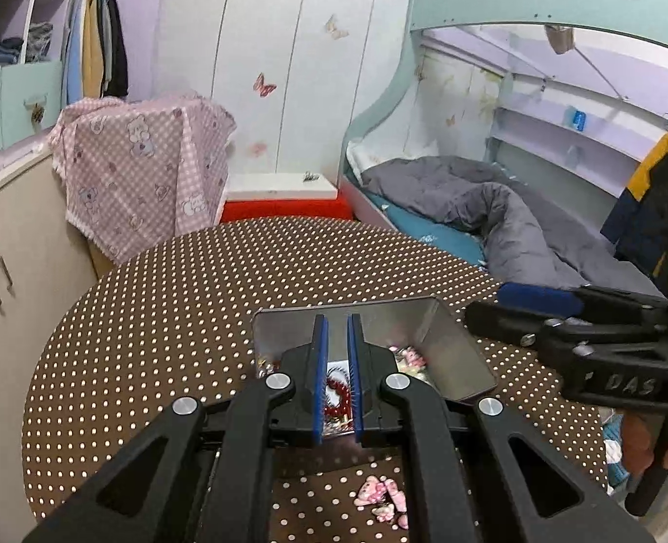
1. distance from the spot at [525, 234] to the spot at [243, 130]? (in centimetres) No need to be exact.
roughly 140 centimetres
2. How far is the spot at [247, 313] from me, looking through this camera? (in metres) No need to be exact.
roughly 0.28 metres
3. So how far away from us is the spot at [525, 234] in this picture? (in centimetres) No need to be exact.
roughly 82 centimetres
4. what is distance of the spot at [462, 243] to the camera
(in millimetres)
roughly 1092 millimetres
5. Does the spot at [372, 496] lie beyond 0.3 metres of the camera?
no
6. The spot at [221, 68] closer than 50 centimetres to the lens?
no
